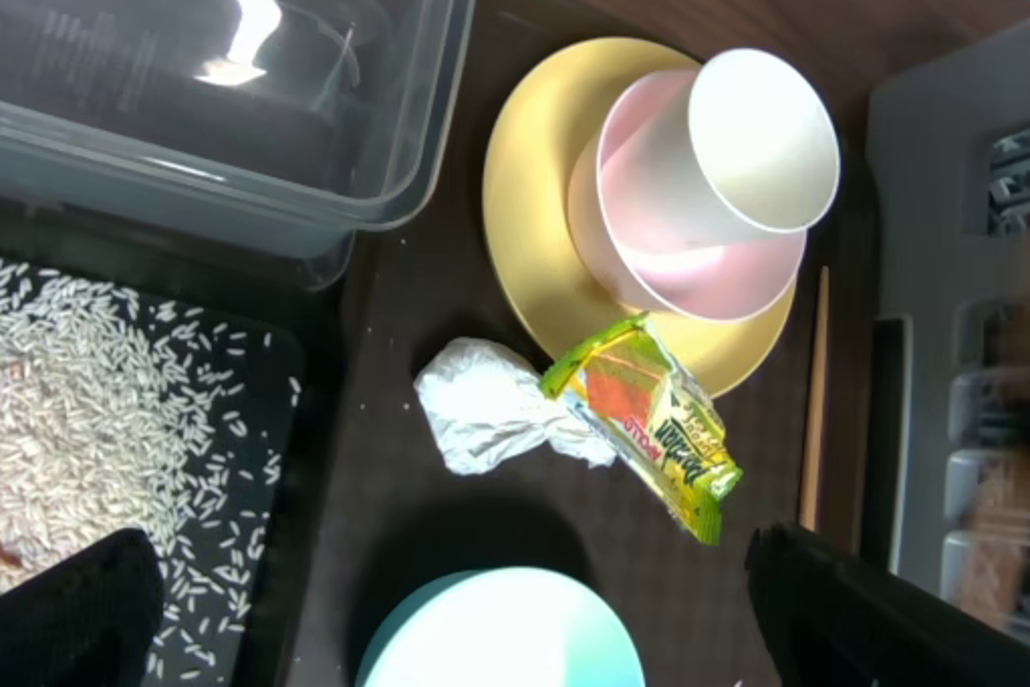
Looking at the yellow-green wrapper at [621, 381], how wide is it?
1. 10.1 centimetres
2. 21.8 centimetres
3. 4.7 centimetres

3.

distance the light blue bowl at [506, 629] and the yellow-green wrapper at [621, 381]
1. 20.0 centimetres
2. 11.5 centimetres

2.

